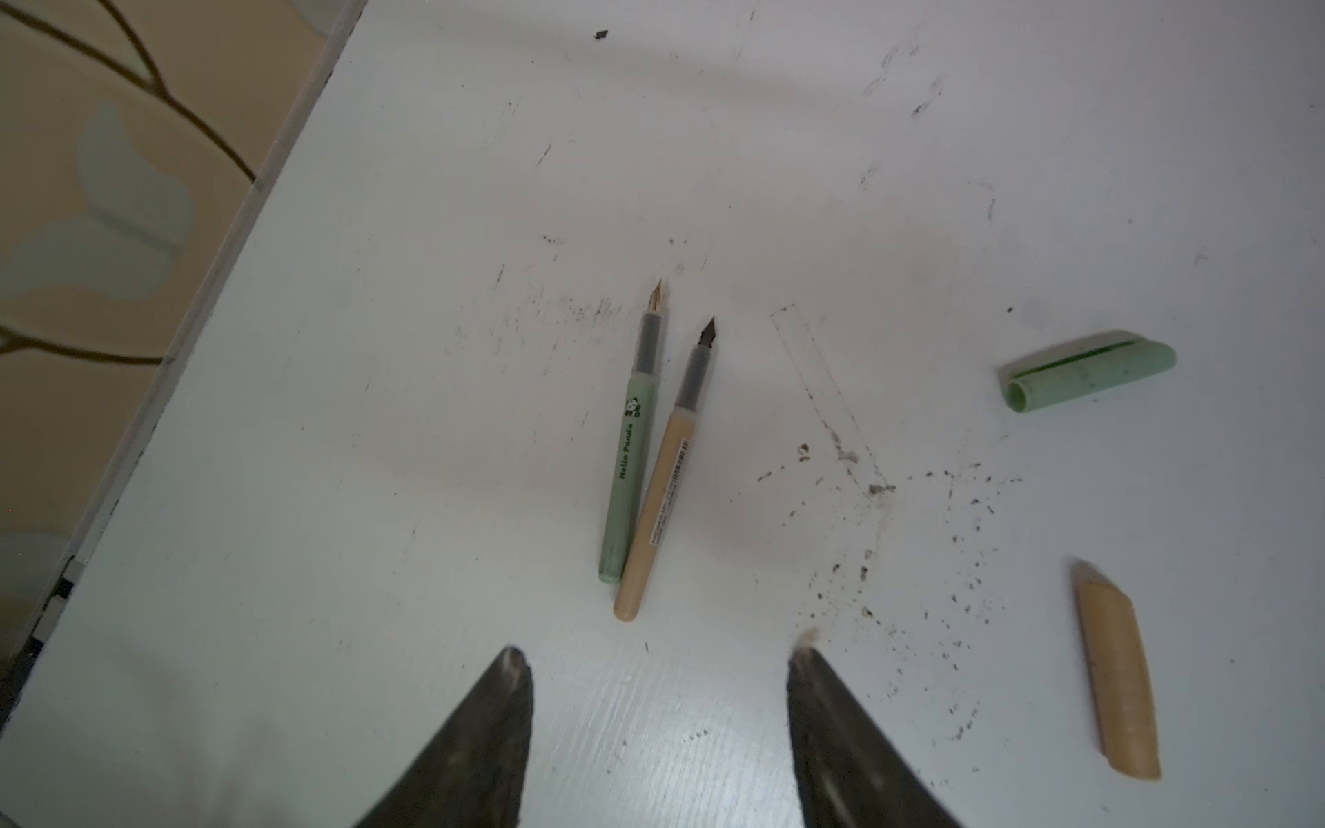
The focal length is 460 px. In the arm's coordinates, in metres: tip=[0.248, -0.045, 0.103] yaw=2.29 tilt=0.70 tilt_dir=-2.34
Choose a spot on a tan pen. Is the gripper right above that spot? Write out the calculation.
Tan pen: at (664, 481)
Spot straight below the gripper: (677, 600)
Error right in the picture ≈ -0.004 m
Error up in the picture ≈ 0.044 m
Picture right, in the arm's axes = (cos(yaw), sin(yaw)) = (cos(2.29), sin(2.29)) = (-0.659, 0.752)
Picture up, in the arm's axes = (-sin(yaw), cos(yaw)) = (-0.752, -0.659)
Move = error right × picture right + error up × picture up = -0.004 × (-0.659, 0.752) + 0.044 × (-0.752, -0.659) = (-0.030, -0.032) m
Target = tip + move = (0.248, -0.045) + (-0.030, -0.032) = (0.218, -0.077) m
Distance to move = √((-0.030)² + (-0.032)²) = 0.044 m
Lined up (within 0.02 m)? 0.044 ≥ 0.02, so no
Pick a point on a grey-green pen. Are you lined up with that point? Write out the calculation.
Grey-green pen: at (642, 389)
Spot straight below the gripper: (677, 600)
Error right in the picture ≈ -0.014 m
Error up in the picture ≈ 0.081 m
Picture right, in the arm's axes = (cos(yaw), sin(yaw)) = (cos(2.29), sin(2.29)) = (-0.659, 0.752)
Picture up, in the arm's axes = (-sin(yaw), cos(yaw)) = (-0.752, -0.659)
Move = error right × picture right + error up × picture up = -0.014 × (-0.659, 0.752) + 0.081 × (-0.752, -0.659) = (-0.052, -0.064) m
Target = tip + move = (0.248, -0.045) + (-0.052, -0.064) = (0.196, -0.109) m
Distance to move = √((-0.052)² + (-0.064)²) = 0.082 m
Lined up (within 0.02 m)? 0.082 ≥ 0.02, so no
